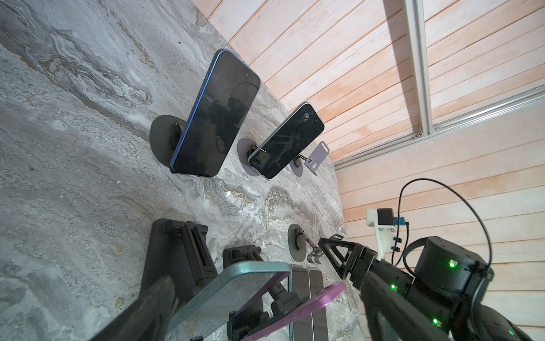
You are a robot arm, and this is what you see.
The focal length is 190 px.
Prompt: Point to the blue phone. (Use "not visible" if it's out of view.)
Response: (215, 115)

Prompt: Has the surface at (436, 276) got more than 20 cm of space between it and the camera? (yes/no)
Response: Yes.

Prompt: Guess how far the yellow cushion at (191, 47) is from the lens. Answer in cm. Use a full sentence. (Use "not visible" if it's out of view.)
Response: not visible

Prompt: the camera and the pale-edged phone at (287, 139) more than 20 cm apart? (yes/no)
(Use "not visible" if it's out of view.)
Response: Yes.

